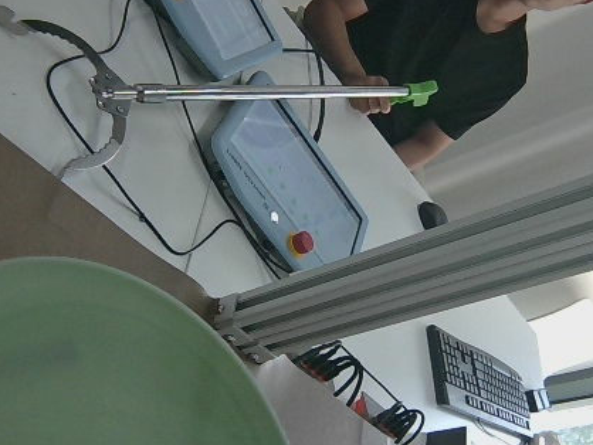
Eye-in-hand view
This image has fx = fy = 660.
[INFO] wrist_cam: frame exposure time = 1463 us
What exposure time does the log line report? The log line reports an exposure time of 1463 us.
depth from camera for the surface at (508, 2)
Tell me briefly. That's 54.3 inches.
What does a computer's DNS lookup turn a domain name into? An IP address
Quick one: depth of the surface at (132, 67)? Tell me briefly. That's 29.9 inches.
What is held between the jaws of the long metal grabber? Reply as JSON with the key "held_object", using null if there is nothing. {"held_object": null}
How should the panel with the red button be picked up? By its edges, without pressing the button
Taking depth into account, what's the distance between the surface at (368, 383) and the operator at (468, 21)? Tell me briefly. 34.2 inches
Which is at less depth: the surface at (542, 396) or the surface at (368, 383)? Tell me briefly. Looks like the surface at (368, 383).
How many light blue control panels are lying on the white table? Two
